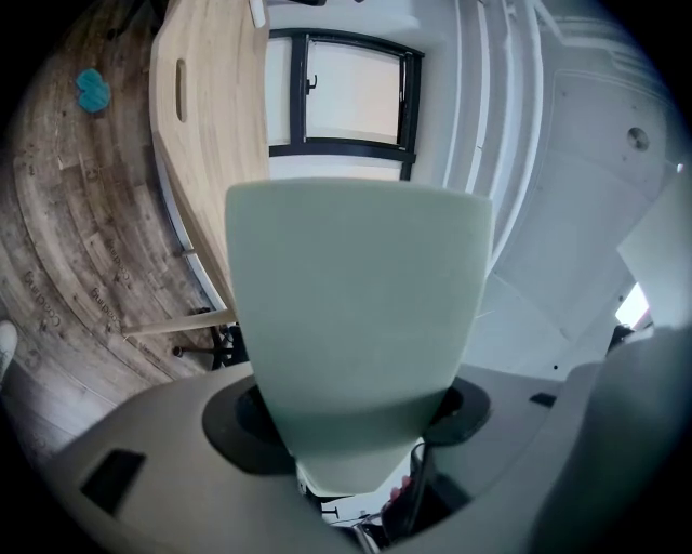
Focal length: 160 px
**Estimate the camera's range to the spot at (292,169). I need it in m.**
Approximately 0.998 m.

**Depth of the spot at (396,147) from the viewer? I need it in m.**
Approximately 0.984 m.

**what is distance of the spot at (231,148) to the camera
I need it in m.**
Approximately 0.300 m.

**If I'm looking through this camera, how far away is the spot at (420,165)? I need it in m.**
Approximately 1.010 m.

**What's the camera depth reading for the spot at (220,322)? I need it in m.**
Approximately 0.420 m.

